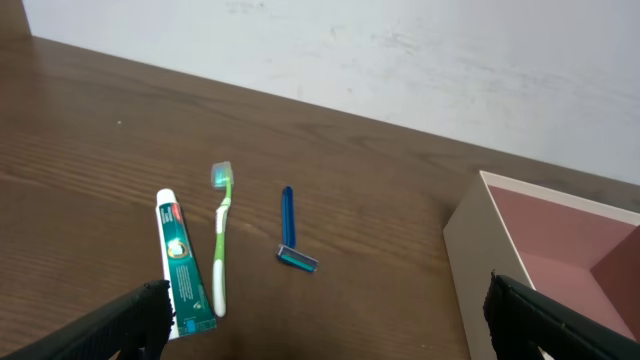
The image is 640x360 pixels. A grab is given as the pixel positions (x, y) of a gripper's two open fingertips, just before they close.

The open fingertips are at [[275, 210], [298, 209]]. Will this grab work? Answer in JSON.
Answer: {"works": true}

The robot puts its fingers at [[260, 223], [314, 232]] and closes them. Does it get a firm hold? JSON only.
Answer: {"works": true}

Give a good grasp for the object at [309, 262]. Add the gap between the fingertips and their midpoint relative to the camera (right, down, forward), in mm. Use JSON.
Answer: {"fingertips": [[273, 227], [301, 229]], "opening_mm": 29, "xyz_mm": [-37, 50, 337]}

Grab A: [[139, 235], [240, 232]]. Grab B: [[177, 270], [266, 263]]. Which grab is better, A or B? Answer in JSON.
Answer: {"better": "A", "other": "finger_hits_object"}

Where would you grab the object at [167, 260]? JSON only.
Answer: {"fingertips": [[143, 229], [235, 231]]}

